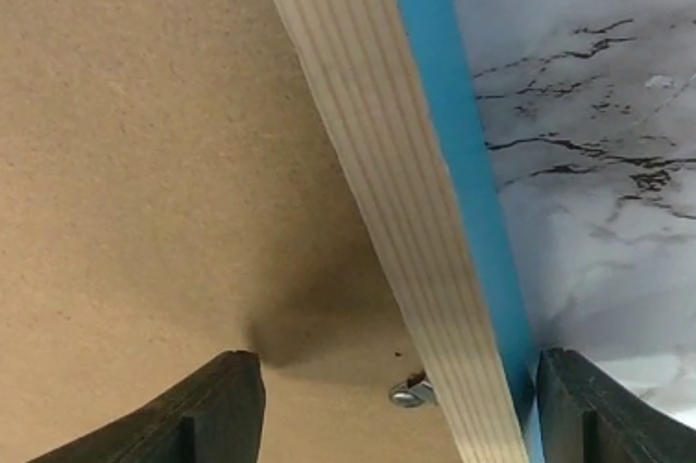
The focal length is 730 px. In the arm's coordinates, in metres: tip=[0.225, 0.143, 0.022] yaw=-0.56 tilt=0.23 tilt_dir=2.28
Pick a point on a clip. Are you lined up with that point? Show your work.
Clip: pixel (410, 395)
Going straight down, the gripper lands at: (405, 348)
Gap right in the picture ≈ 0.001 m
Gap up in the picture ≈ -0.015 m
Picture right, in the arm's axes = (cos(yaw), sin(yaw)) = (cos(-0.56), sin(-0.56)) = (0.847, -0.531)
Picture up, in the arm's axes = (-sin(yaw), cos(yaw)) = (0.531, 0.847)
Move = gap right × picture right + gap up × picture up = 0.001 × (0.847, -0.531) + (-0.015) × (0.531, 0.847) = (-0.007, -0.013) m
Target = tip + move = (0.225, 0.143) + (-0.007, -0.013) = (0.218, 0.130) m
Distance to move = √((-0.007)² + (-0.013)²) = 0.015 m
Lined up (within 0.02 m)? 0.015 < 0.02, so yes
